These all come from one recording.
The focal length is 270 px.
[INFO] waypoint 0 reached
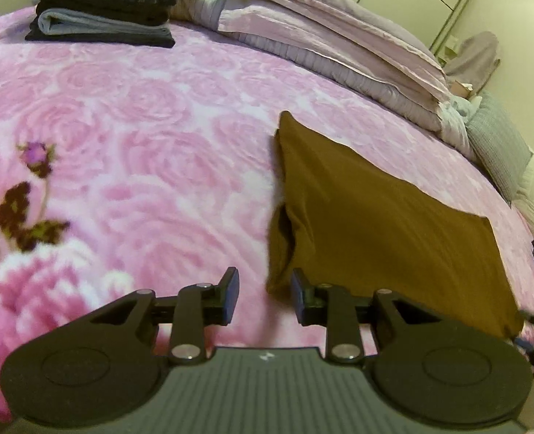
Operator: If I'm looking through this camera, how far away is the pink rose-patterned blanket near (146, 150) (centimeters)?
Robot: 24.0 cm.
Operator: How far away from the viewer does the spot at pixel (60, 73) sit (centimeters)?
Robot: 26.4 cm.
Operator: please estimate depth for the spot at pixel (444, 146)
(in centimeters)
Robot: 78.8 cm.
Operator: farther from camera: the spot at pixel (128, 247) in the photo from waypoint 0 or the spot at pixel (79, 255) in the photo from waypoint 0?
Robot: The spot at pixel (128, 247) in the photo from waypoint 0.
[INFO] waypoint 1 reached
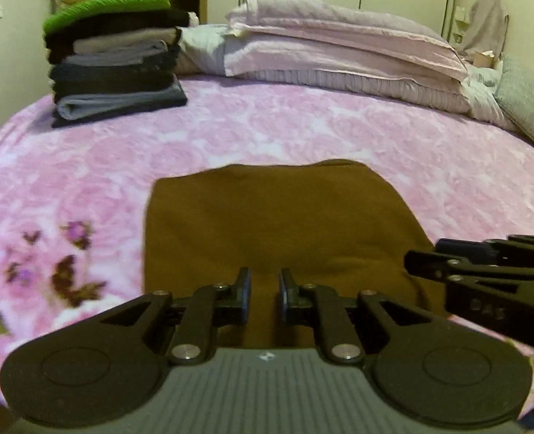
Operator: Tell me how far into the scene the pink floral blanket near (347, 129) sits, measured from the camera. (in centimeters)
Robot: 50.2 cm.
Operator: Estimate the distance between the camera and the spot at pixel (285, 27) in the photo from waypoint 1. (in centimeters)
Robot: 58.1 cm.
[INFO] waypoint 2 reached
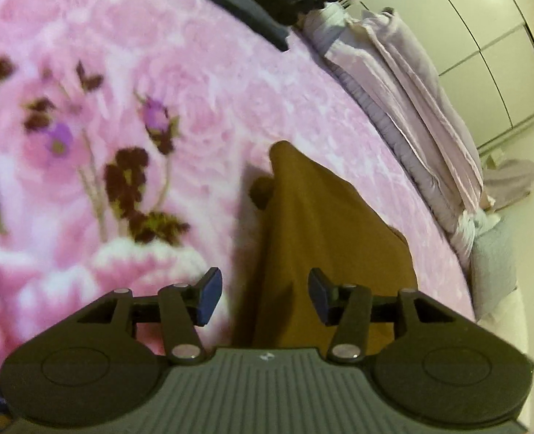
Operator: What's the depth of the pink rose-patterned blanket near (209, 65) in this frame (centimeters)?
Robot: 27.8 cm.
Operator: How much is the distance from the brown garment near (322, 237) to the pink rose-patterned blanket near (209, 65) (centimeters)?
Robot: 22.9 cm.
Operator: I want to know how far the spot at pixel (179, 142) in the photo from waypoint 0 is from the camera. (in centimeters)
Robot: 26.9 cm.
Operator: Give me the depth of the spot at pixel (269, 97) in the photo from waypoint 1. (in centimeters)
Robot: 58.5 cm.
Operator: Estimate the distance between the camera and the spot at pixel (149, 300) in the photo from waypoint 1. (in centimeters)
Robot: 8.7 cm.
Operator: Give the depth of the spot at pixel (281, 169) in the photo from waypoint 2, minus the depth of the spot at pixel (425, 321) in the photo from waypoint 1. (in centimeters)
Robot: 15.6 cm.
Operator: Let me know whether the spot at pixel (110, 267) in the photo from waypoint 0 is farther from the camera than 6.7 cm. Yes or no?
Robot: Yes.
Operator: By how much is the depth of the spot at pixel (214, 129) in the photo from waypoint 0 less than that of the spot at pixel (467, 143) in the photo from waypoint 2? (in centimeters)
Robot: 35.7 cm.
